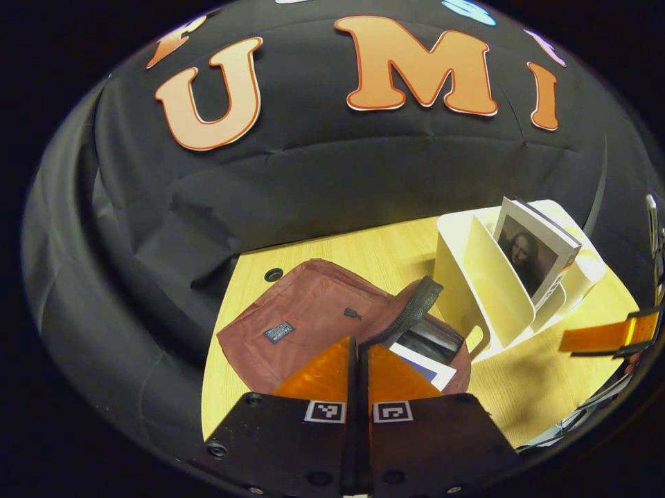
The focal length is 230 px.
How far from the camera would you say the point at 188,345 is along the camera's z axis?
523mm

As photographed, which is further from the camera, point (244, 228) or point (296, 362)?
point (244, 228)

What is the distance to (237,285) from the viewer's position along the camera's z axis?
583 millimetres

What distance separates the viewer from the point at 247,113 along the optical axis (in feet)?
1.16

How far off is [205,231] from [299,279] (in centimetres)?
37.0

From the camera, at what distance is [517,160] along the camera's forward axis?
1.487 ft

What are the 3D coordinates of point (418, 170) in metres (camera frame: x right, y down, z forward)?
(0.215, -0.230, 0.502)

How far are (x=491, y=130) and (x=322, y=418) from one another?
0.68 meters

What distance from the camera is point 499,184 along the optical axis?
531 millimetres

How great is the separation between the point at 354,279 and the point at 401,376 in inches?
12.30

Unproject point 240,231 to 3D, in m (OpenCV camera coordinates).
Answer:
(-0.267, -0.058, 0.599)

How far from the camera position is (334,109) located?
1.222 ft

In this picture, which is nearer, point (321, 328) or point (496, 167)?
point (321, 328)

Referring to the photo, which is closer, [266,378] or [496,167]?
[266,378]

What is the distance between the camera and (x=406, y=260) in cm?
54.7

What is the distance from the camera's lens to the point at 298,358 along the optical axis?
314mm

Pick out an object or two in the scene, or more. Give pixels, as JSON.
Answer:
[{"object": "wooden table", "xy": [532, 387]}]

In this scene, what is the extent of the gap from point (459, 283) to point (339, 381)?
291 mm
